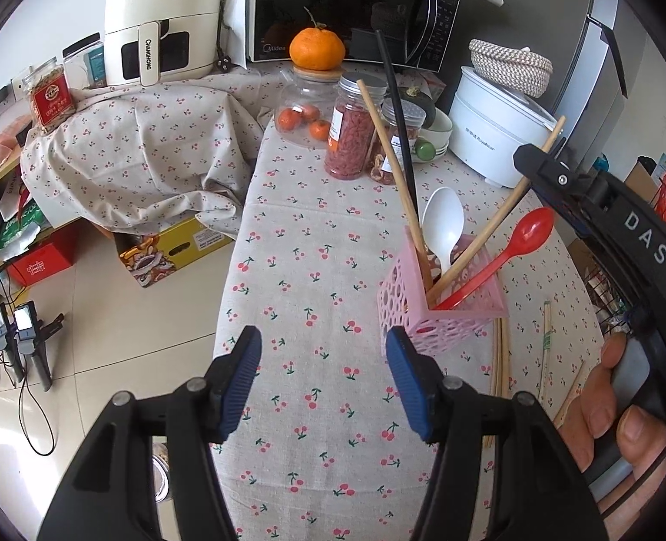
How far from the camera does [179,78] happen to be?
331 millimetres

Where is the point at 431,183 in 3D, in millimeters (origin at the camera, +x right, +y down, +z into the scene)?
(162, -143, 402)

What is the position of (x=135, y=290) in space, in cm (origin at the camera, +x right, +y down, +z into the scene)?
(-49.7, 5.4, 53.9)

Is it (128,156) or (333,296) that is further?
(128,156)

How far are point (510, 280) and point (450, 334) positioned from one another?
198 mm

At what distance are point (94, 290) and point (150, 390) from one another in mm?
336

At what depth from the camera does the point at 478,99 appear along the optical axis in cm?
34.3

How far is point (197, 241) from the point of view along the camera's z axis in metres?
0.566

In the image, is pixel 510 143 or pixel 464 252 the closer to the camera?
pixel 464 252

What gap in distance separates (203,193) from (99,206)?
235mm

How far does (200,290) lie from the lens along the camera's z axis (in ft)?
1.896

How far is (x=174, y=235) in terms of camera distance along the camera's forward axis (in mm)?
508

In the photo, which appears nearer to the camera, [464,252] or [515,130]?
[464,252]

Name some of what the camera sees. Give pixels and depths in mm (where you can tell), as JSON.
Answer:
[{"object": "white electric pot", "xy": [500, 127], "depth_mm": 342}, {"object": "air fryer", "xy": [157, 40]}, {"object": "red spoon", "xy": [531, 232], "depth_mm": 157}, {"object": "white spoon", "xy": [442, 229], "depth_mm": 188}, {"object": "pink perforated utensil holder", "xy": [443, 309]}]

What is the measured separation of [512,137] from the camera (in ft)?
1.122

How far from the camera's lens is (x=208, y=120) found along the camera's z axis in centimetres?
38.6

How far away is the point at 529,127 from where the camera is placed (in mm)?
312

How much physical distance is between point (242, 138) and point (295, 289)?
1.280ft
